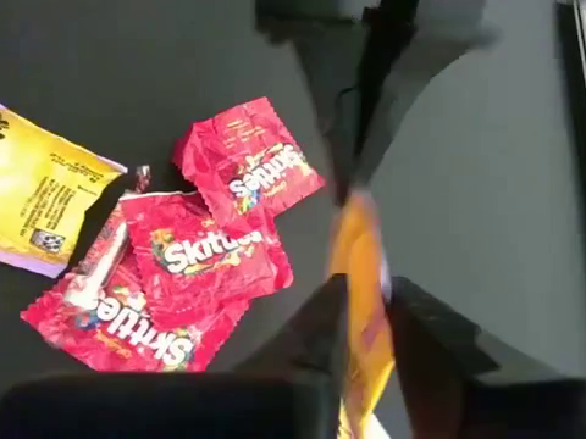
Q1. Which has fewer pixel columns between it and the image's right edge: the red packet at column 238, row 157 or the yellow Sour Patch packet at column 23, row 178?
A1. The red packet

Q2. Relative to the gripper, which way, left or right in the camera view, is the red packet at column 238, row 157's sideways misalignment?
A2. Left

